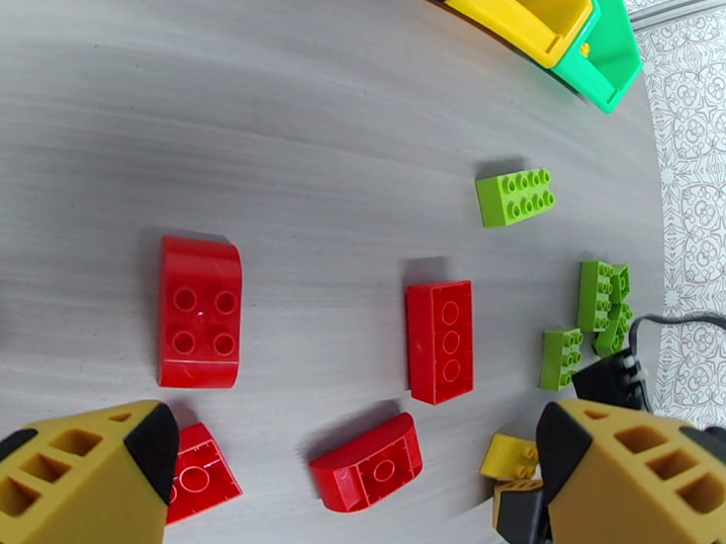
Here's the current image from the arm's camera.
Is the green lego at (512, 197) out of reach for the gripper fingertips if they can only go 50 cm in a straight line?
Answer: no
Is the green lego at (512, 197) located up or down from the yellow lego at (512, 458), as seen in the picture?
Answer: up
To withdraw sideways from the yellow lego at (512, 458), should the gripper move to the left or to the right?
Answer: left
